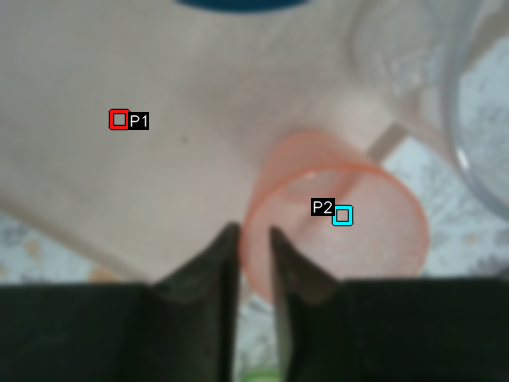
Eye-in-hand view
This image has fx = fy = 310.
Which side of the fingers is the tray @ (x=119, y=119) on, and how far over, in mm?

91 to the left

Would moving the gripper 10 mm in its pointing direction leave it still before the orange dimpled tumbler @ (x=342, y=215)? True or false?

True.

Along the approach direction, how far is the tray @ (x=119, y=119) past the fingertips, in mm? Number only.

89

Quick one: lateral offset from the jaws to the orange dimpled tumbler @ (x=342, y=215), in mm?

54 to the right

